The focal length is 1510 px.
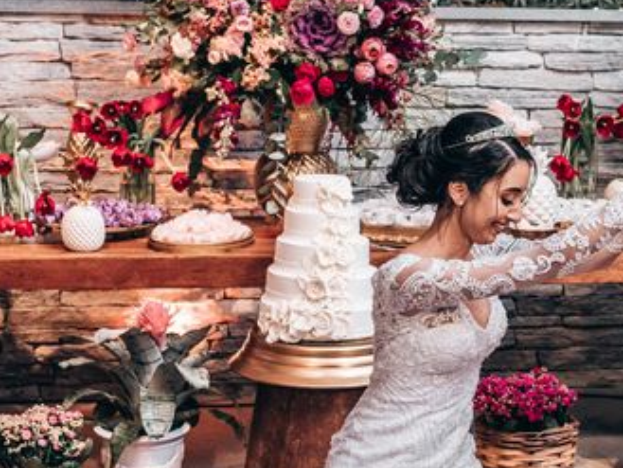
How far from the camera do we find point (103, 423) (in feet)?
16.7

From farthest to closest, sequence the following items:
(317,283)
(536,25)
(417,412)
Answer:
1. (536,25)
2. (317,283)
3. (417,412)

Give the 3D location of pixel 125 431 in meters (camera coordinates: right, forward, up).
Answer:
(-0.61, 5.01, -0.65)

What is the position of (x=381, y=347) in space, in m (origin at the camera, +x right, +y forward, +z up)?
(0.18, 3.84, -0.29)

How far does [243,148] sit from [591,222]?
3.02 m

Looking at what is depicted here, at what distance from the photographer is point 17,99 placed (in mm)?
6030

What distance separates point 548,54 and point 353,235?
6.09 feet

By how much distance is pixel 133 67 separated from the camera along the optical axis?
592cm

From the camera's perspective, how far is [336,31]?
198 inches

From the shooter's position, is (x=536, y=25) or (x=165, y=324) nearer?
(x=165, y=324)

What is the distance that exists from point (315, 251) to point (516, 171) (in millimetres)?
1212

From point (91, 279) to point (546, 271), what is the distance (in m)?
1.98

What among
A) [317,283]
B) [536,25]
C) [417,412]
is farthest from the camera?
[536,25]

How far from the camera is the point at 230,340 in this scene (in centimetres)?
649

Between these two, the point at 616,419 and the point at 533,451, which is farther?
the point at 616,419

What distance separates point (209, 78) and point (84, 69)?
1049 mm

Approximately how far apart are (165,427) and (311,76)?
126 cm

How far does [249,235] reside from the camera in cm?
525

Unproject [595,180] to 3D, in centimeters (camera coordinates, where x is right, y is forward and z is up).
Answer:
(117, 623, 22)

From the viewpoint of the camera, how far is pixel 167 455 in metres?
5.06

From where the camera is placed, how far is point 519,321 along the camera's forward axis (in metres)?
6.53

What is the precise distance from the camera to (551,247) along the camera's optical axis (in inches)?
135
